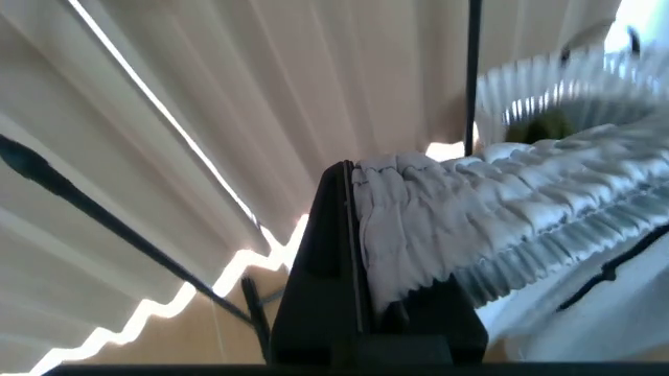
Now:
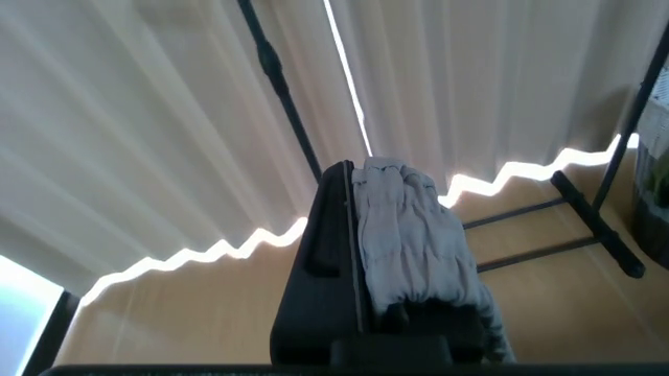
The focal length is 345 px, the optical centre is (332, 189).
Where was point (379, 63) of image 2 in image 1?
[214, 109]
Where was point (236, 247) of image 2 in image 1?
[118, 331]
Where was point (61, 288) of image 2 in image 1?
out of view
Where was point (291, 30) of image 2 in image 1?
[92, 93]
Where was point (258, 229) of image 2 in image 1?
[142, 302]
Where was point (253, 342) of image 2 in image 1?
out of view
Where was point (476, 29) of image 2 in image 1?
[306, 59]
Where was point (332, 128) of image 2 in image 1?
[187, 184]
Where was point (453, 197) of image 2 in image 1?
hidden
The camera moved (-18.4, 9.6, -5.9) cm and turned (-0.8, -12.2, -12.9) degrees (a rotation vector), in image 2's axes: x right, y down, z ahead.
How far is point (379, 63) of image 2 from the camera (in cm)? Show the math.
Same point in image 1: (214, 109)
Lens distortion: small
Corrected for the turn = (214, 109) rotated by (0.8, 12.2, 12.9) degrees = (311, 92)
Shift in x = 311 - 379 = -68 px
Pixels from centre = 311 - 332 = -21 px
Depth = (focal length * move right - pixels from centre * move ahead) / shift = (345 * (-18.4) - (-21) * (-5.9)) / (-68) = (-6348 - 123.9) / (-68) = -6471.9 / (-68) = 95.2 cm
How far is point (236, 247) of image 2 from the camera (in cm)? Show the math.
Same point in image 1: (118, 331)
Lens distortion: small
Corrected for the turn = (118, 331) rotated by (0.8, 12.2, 12.9) degrees = (187, 273)
Shift in x = 187 - 236 = -49 px
Pixels from centre = 187 - 332 = -145 px
Depth = (focal length * move right - pixels from centre * move ahead) / shift = (345 * (-18.4) - (-145) * (-5.9)) / (-49) = (-6348 - 855.5) / (-49) = -7203.5 / (-49) = 147.0 cm
